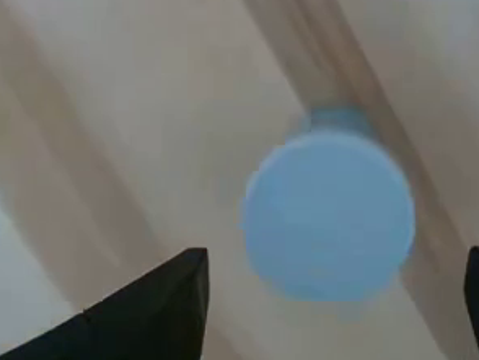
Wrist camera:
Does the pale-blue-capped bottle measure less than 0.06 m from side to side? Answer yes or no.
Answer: Yes
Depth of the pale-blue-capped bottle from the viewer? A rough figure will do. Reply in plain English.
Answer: 0.08 m, roughly.
